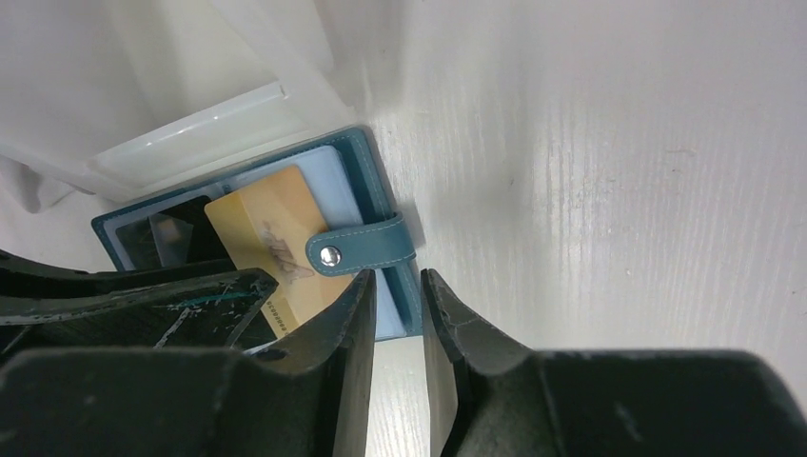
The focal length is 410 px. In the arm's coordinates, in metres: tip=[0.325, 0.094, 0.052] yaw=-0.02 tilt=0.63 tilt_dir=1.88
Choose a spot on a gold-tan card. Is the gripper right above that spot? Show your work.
Gold-tan card: pixel (265, 218)
Where the gripper would land: (420, 237)
Gap right in the picture ≈ -0.071 m
Gap up in the picture ≈ 0.010 m
Picture right, in the arm's axes = (cos(yaw), sin(yaw)) = (cos(-0.02), sin(-0.02)) = (1.000, -0.020)
Picture up, in the arm's axes = (-sin(yaw), cos(yaw)) = (0.020, 1.000)
Move = gap right × picture right + gap up × picture up = -0.071 × (1.000, -0.020) + 0.010 × (0.020, 1.000) = (-0.071, 0.011) m
Target = tip + move = (0.325, 0.094) + (-0.071, 0.011) = (0.254, 0.105) m
Length of the move = √((-0.071)² + 0.011²) = 0.072 m
Lined up (within 0.02 m)? 0.072 ≥ 0.02, so no
